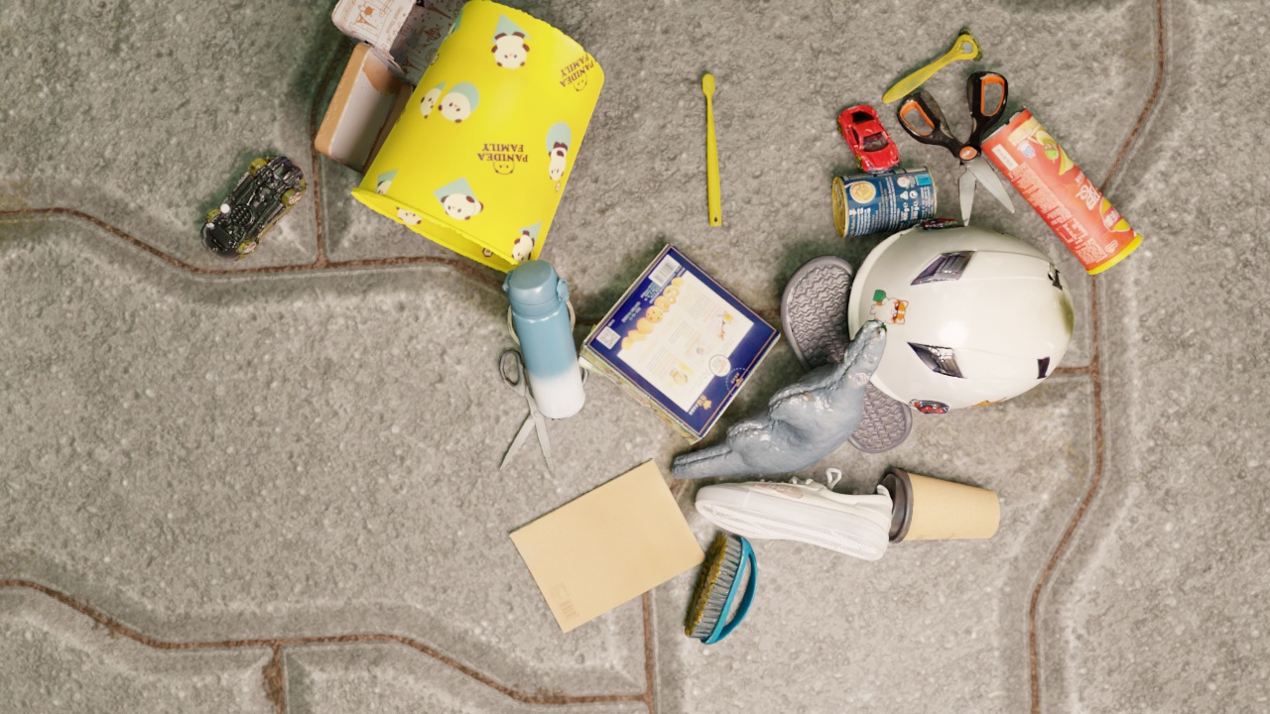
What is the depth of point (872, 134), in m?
1.097
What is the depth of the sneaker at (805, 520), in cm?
111.1
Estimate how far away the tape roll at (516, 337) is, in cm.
116.1
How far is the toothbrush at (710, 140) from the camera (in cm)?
115.1
